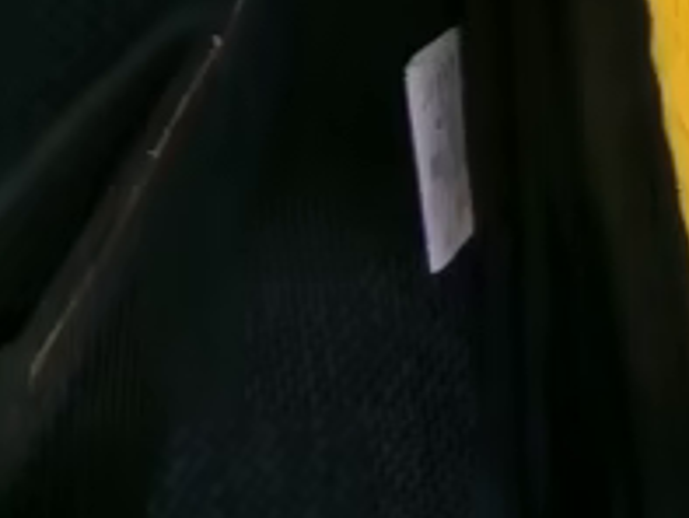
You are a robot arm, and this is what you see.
which one closer to camera, the spot at x=673, y=372 or the spot at x=372, y=365? -> The spot at x=673, y=372, by the look of it.
Please give distance of the spot at x=634, y=484 from the spot at x=680, y=320. -> That's roughly 1.7 cm.
Tell me how far into the scene the spot at x=421, y=404 sits, measured from the camera. -> It's 13.6 cm away.
I need the actual distance from the spot at x=473, y=400 to the spot at x=673, y=372, not the on-screen one. -> That's roughly 3.2 cm.
How much is the distance from the spot at x=372, y=365 to the spot at x=421, y=404? -> My estimate is 0.8 cm.
From the camera's point of view, is the spot at x=473, y=400 or the spot at x=680, y=320 farther away? -> The spot at x=473, y=400 is further.
